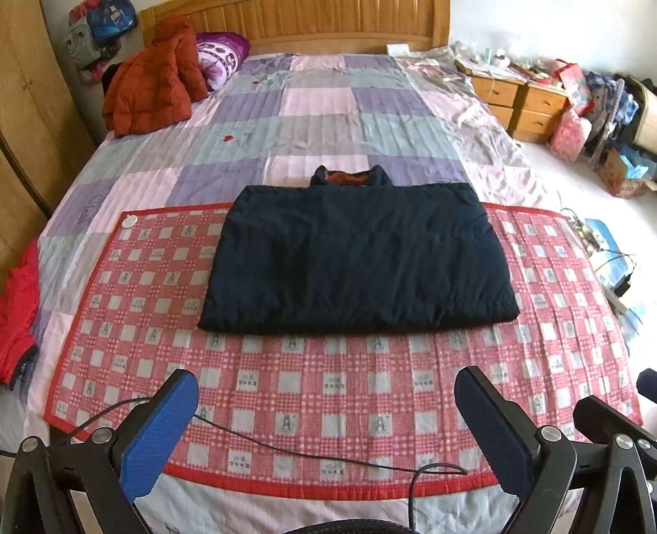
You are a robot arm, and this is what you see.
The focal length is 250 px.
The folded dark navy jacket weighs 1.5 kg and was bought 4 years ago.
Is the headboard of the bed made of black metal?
No, the headboard is light brown wood.

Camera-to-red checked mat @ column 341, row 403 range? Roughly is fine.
The red checked mat @ column 341, row 403 sits about 42 centimeters away.

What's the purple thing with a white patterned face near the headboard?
It's a pillow.

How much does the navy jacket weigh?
1.5 kg

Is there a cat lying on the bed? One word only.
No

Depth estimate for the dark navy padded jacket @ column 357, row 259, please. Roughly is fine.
Its depth is about 52 centimeters.

